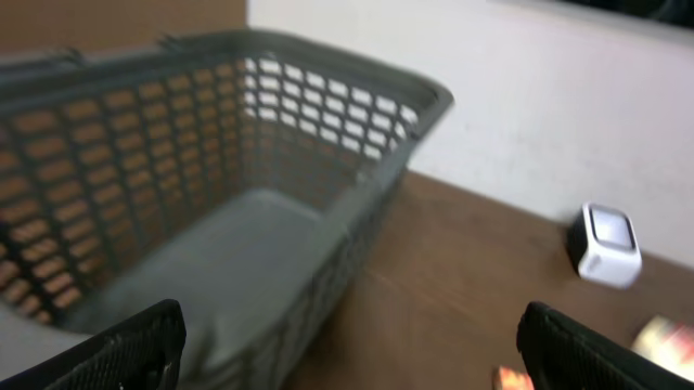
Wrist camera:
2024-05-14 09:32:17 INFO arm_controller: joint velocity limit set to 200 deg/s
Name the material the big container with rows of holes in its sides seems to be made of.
Plastic
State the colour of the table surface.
Dark brown
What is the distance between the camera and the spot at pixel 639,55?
56.4 centimetres
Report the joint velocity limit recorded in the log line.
The joint velocity limit is 200 deg/s.
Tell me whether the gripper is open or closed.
The gripper is open.
